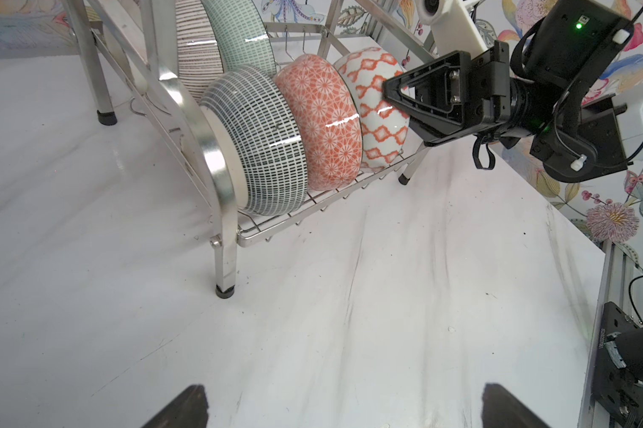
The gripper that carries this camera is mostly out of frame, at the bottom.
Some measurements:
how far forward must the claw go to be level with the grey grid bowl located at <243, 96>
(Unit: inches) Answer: 5.8 in
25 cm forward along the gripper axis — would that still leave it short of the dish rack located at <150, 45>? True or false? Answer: False
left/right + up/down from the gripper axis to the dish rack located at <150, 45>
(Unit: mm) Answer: 100 mm to the left, then 107 mm up
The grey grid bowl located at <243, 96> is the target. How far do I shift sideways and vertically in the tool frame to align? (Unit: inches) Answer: 2.6 in to the left, then 3.3 in up
